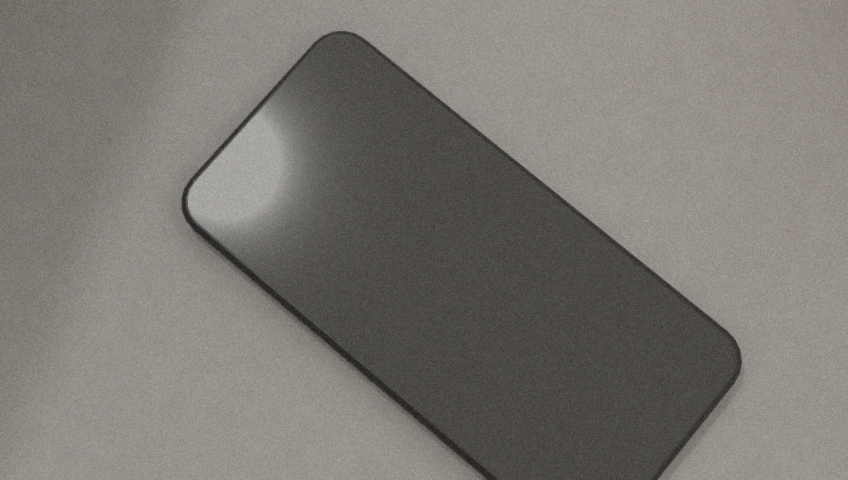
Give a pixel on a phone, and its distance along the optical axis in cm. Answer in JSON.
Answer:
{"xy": [457, 276], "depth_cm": 36.4}

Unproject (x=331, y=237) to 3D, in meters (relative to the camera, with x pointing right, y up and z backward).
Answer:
(-0.025, 0.001, -0.367)

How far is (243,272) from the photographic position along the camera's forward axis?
368 millimetres

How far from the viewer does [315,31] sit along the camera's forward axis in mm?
387

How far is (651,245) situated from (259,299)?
108 millimetres

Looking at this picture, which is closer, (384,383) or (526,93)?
(384,383)

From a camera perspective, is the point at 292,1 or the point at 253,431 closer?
the point at 253,431

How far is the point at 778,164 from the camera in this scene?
379 mm

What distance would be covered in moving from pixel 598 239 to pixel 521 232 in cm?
2.1

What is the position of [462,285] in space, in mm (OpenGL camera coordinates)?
(10, -12, -364)

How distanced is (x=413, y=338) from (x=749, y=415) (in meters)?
0.092

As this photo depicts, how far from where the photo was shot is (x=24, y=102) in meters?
0.383

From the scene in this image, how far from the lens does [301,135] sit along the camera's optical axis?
1.222ft

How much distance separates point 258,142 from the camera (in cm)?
37.2

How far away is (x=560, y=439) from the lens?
35.5 centimetres

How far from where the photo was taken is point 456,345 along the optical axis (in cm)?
36.1

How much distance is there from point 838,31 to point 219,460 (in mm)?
209
